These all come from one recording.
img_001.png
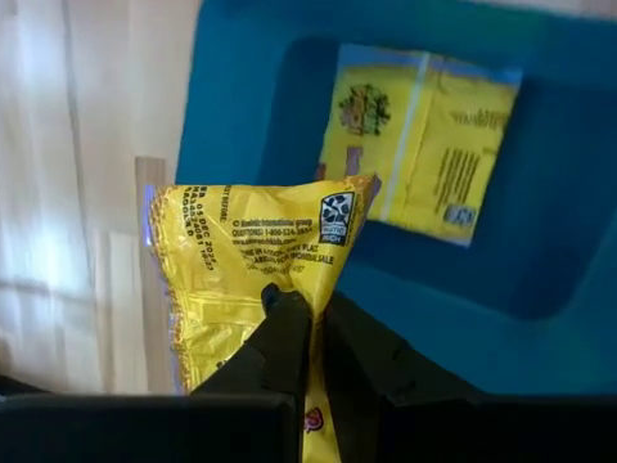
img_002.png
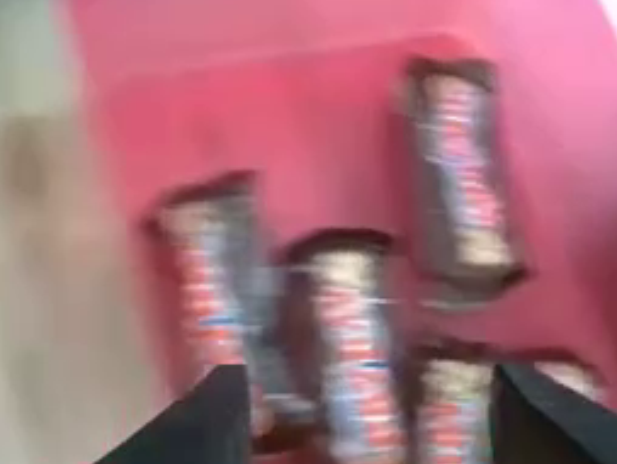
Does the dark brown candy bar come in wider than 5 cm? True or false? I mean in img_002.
False.
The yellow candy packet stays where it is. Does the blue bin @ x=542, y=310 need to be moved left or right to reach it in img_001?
Left.
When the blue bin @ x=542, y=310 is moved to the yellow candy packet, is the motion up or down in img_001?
Up.
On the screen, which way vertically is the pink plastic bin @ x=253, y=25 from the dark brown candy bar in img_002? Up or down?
Up.
